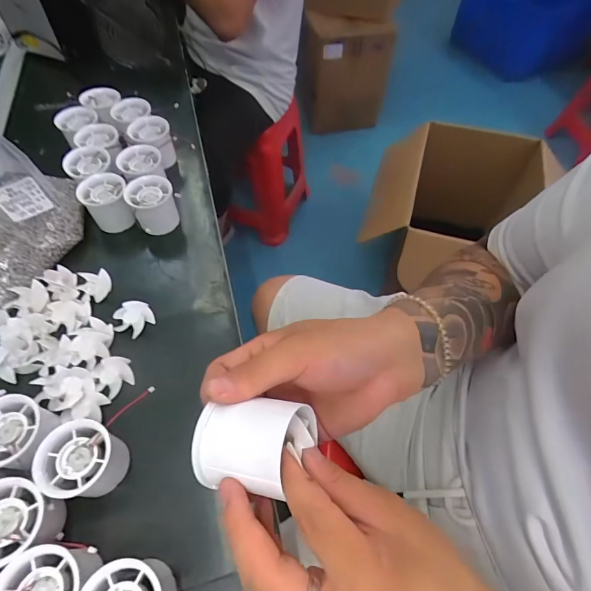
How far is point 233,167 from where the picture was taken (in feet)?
4.035

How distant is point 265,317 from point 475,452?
41.9cm

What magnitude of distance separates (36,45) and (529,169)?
1.374 metres

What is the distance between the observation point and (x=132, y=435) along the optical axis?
1.282 ft

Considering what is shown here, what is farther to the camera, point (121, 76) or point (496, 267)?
point (121, 76)

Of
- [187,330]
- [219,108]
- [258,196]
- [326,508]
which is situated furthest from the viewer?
[258,196]

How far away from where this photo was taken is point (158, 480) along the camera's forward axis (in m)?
0.387

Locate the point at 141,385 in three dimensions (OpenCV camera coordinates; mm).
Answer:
(-171, 100, 404)

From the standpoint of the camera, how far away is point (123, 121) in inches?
20.64

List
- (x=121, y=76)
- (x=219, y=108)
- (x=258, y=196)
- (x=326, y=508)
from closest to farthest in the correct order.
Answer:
(x=326, y=508) < (x=121, y=76) < (x=219, y=108) < (x=258, y=196)

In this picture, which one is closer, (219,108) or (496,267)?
(496,267)

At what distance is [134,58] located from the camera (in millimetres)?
668

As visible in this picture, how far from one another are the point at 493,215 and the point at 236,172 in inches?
36.76

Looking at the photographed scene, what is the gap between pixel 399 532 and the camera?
0.606ft

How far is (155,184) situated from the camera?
45.8 cm

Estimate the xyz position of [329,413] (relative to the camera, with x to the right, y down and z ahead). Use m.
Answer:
(0.023, 0.080, 0.246)

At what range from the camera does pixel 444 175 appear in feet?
3.874

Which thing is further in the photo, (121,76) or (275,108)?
(275,108)

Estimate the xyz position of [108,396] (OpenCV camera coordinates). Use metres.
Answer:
(-0.183, 0.099, 0.357)

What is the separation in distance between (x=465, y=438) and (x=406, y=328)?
0.177m

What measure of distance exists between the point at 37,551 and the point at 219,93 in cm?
105.0

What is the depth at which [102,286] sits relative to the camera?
1.378ft

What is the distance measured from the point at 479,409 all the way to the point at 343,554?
24.3 cm
